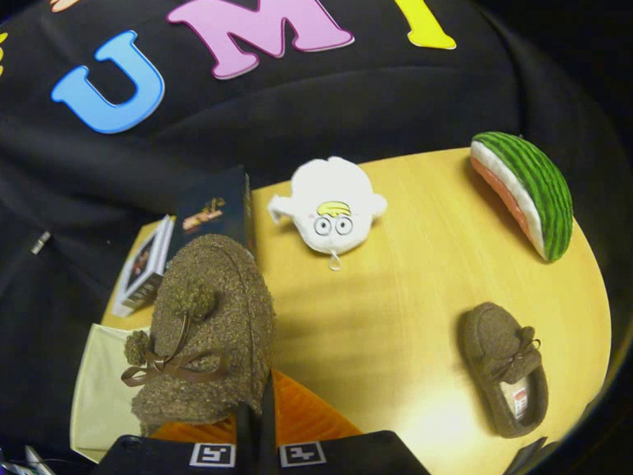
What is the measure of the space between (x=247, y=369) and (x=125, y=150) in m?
0.810

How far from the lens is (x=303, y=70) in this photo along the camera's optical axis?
0.547m

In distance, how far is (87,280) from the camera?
0.834 meters

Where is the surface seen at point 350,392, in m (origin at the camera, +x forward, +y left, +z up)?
(0.299, -0.056, -0.230)

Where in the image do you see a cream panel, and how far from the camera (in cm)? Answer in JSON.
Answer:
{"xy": [101, 388], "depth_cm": 23.9}

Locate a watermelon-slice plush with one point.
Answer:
(525, 192)

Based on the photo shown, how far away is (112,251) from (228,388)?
42.73 inches

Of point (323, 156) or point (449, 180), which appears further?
point (323, 156)

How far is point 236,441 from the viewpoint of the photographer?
6.4cm

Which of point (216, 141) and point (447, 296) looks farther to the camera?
point (216, 141)

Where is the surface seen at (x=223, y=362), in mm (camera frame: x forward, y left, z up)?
(102, 39, -64)

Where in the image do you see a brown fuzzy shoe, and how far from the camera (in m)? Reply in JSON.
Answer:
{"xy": [210, 327], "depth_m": 0.117}

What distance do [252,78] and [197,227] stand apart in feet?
1.477

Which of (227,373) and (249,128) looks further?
(249,128)

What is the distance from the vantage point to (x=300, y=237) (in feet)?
1.774

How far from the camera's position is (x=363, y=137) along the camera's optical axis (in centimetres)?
70.9

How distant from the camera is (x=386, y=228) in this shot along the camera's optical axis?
502mm

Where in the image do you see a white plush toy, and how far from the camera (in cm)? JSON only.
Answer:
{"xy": [331, 209], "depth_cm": 42.8}

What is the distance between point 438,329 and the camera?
0.335m

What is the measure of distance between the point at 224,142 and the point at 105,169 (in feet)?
1.310

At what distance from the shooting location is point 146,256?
0.489 m

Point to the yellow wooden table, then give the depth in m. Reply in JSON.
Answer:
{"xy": [406, 310], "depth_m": 0.371}
